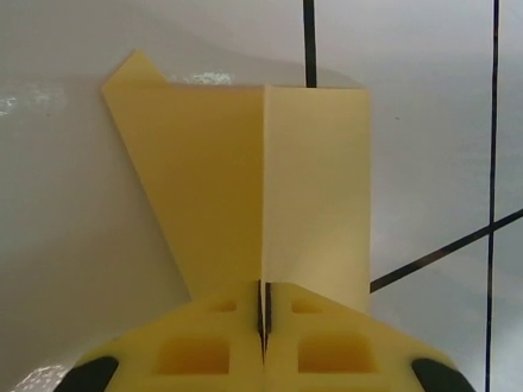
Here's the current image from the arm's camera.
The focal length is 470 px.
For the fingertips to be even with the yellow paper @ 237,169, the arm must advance 0.03 metres.
